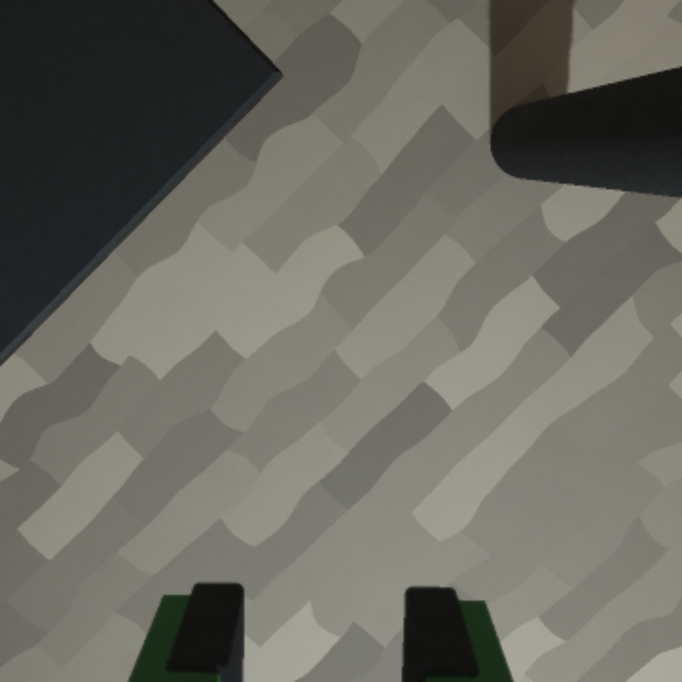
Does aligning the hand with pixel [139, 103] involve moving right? nope
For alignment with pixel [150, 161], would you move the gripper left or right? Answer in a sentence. The side of the gripper that pixel [150, 161] is on is the left.
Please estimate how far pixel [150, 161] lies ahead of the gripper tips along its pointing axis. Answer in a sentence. Looking down the gripper's axis, the fingertips are behind pixel [150, 161] by 30.0 centimeters.
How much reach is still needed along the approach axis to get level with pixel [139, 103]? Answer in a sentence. Depth-wise, along the approach, pixel [139, 103] lies in front of the fingers by 30.0 centimeters.
